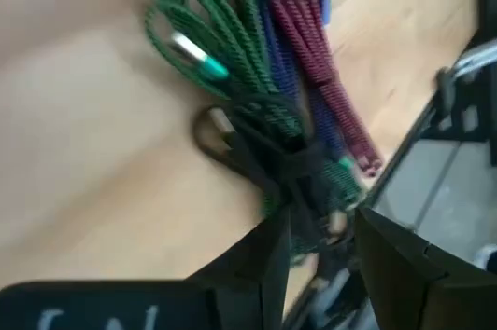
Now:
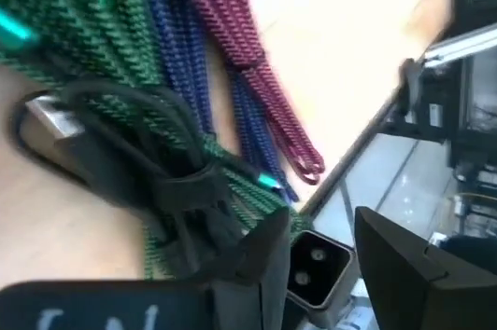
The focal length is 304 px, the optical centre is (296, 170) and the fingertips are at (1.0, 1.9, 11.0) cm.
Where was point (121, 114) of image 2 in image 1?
[255, 113]
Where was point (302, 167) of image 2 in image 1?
[360, 164]
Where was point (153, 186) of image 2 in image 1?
[274, 162]
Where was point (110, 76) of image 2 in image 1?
[254, 91]
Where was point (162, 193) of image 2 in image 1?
[280, 166]
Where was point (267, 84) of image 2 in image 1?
[338, 95]
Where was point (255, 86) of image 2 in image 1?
[329, 97]
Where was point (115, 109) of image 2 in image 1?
[252, 110]
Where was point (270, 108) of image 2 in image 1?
[339, 114]
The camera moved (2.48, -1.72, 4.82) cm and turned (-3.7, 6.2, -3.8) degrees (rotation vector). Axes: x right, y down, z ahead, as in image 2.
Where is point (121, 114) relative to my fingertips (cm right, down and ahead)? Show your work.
Match in image 1: (255, 113)
Lens distortion: small
Corrected for the turn = (255, 113) rotated by (3.7, -6.2, 3.8) degrees = (225, 87)
Parallax in x = 225 - 121 = 104 px
Pixels from centre = 225 - 296 = -71 px
Depth = (focal length * move right - pixels from centre * move ahead) / parallax = (304 * 2.48 - (-71) * 4.82) / 104 = (753.92 - (-342.22)) / 104 = 1096.14 / 104 = 10.5 cm
Right of the camera = (x - centre x) * depth / focal length = (121 - 296) * 10.5 / 304 = -6.0 cm
Down from the camera = (y - centre y) * depth / focal length = (114 - 170) * 10.5 / 304 = -1.9 cm
Offset = (right, down, depth) - fingertips = (-6.0, -1.9, 10.5) - (1.0, 1.9, 11.0) = (-7.0, -3.8, -0.5) cm
Between the fingers? no
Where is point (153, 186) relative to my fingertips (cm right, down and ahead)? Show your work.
Match in image 1: (274, 162)
Lens distortion: small
Corrected for the turn = (274, 162) rotated by (3.7, -6.2, 3.8) degrees = (242, 139)
Parallax in x = 242 - 153 = 89 px
Pixels from centre = 242 - 296 = -54 px
Depth = (focal length * move right - pixels from centre * move ahead) / parallax = (304 * 2.48 - (-54) * 4.82) / 89 = (753.92 - (-260.28)) / 89 = 1014.2 / 89 = 11.4 cm
Right of the camera = (x - centre x) * depth / focal length = (153 - 296) * 11.4 / 304 = -5.4 cm
Down from the camera = (y - centre y) * depth / focal length = (186 - 170) * 11.4 / 304 = 0.6 cm
Offset = (right, down, depth) - fingertips = (-5.4, 0.6, 11.4) - (1.0, 1.9, 11.0) = (-6.4, -1.3, 0.4) cm
Between the fingers? no
